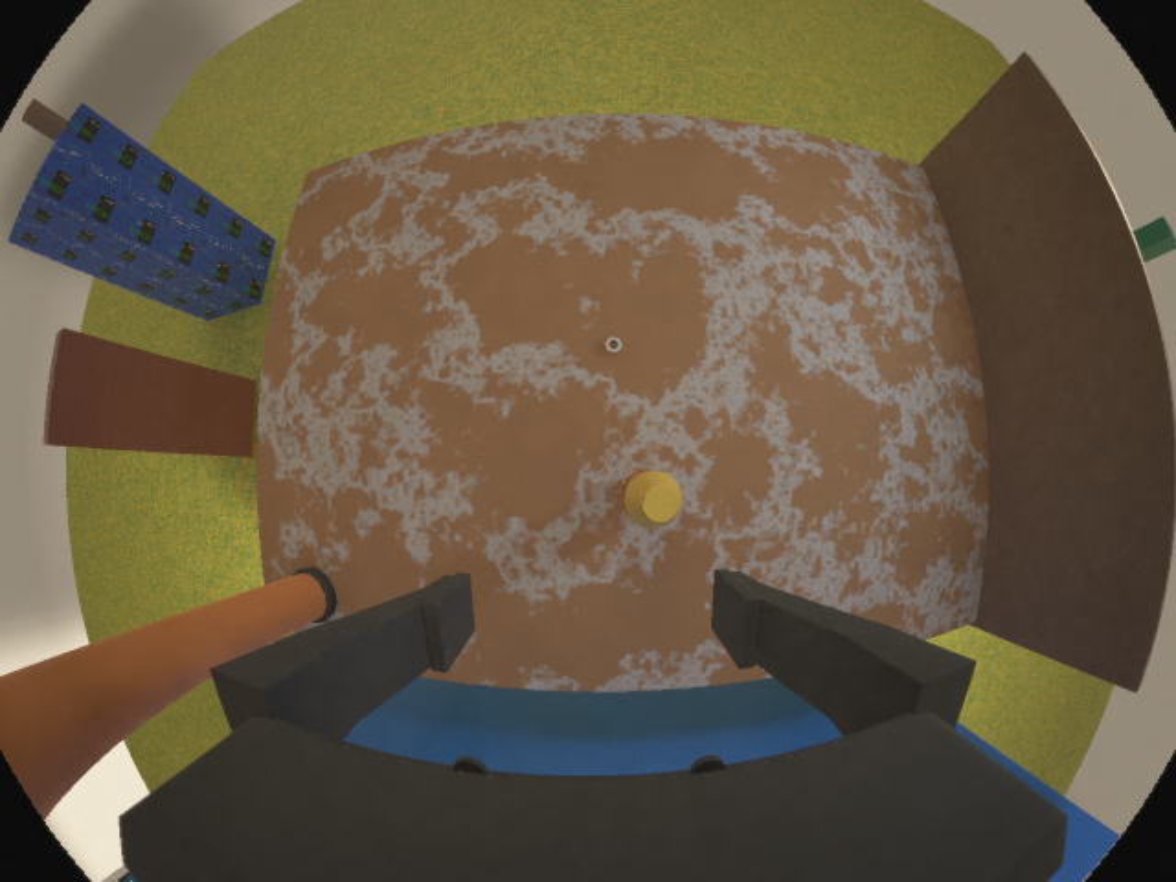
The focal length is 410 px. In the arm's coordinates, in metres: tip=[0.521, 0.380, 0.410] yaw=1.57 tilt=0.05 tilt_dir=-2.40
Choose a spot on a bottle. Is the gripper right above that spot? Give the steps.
Bottle: pixel (655, 498)
Where the gripper would land: (602, 508)
Gap right in the picture ≈ 0.047 m
Gap up in the picture ≈ 0.024 m
Picture right, in the arm's axes = (cos(yaw), sin(yaw)) = (cos(1.57), sin(1.57)) = (0.001, 1.000)
Picture up, in the arm's axes = (-sin(yaw), cos(yaw)) = (-1.000, 0.001)
Move = gap right · picture right + gap up · picture up = 0.047 · (0.001, 1.000) + 0.024 · (-1.000, 0.001) = (-0.024, 0.047) m
Goal = tip + move = (0.521, 0.380) + (-0.024, 0.047) = (0.497, 0.427) m
Distance to move = √((-0.024)² + 0.047²) = 0.053 m
Lined up (within 0.02 m)? 0.053 ≥ 0.02, so no
